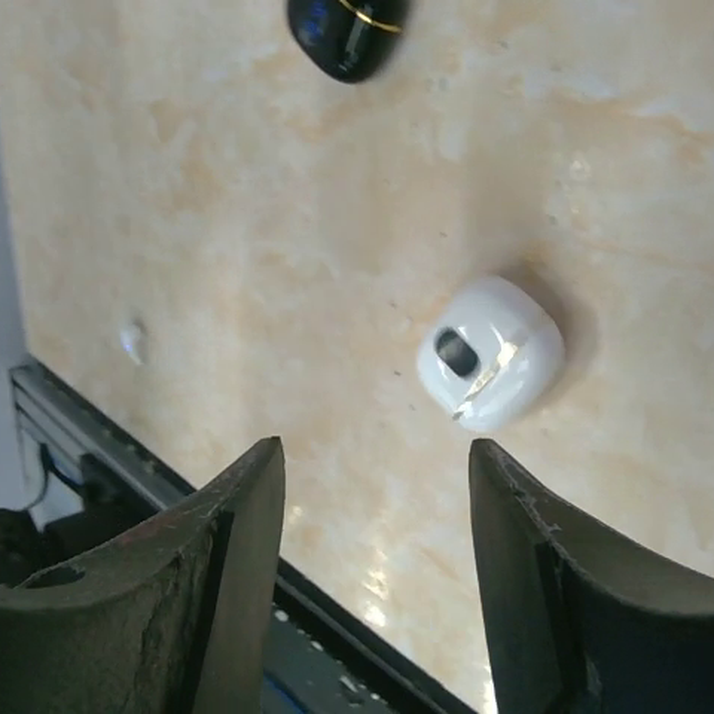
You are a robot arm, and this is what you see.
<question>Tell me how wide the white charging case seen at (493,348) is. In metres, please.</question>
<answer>0.051 metres</answer>
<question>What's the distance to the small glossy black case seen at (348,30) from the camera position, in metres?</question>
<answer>0.233 metres</answer>
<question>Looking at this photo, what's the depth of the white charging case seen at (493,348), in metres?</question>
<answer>0.215 metres</answer>
